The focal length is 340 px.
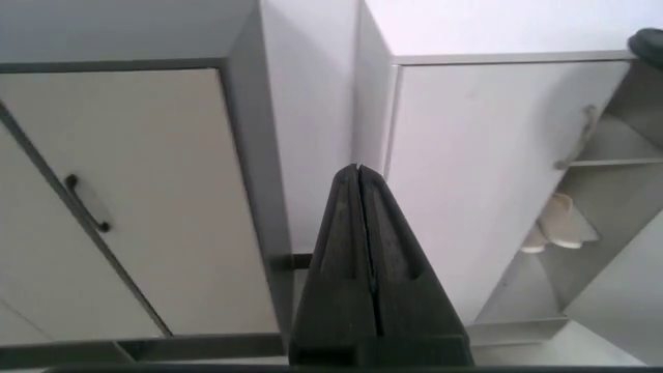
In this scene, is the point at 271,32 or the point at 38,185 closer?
the point at 38,185

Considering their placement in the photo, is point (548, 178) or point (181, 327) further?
point (181, 327)

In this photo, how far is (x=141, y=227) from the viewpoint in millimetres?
514

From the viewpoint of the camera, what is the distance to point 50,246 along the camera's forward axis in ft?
1.751

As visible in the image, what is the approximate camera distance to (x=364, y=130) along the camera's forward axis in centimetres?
56.5

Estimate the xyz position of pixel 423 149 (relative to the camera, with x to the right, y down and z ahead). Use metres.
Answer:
(0.119, -0.053, 0.434)

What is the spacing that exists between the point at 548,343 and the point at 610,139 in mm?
584

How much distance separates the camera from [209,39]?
383mm

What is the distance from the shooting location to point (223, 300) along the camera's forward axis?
2.190ft

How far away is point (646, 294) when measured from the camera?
64.8 centimetres

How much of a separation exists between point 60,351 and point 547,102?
1.119 meters

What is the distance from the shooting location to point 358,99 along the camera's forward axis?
0.623 meters

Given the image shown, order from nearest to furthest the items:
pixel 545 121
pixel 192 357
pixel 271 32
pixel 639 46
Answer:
pixel 639 46 < pixel 545 121 < pixel 271 32 < pixel 192 357

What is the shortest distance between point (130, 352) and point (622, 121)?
3.887ft

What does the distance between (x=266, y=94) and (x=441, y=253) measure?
41.7 cm

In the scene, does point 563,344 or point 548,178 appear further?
point 563,344

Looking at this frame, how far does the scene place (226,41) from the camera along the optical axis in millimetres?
379

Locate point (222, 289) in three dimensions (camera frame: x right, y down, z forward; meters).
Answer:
(-0.204, 0.186, 0.638)

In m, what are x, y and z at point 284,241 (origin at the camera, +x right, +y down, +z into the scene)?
(-0.112, 0.124, 0.823)

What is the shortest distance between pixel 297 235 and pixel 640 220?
0.747 metres

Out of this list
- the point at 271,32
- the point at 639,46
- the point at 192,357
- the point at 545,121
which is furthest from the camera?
the point at 192,357

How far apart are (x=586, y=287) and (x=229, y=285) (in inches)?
29.49

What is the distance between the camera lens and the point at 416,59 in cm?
35.5
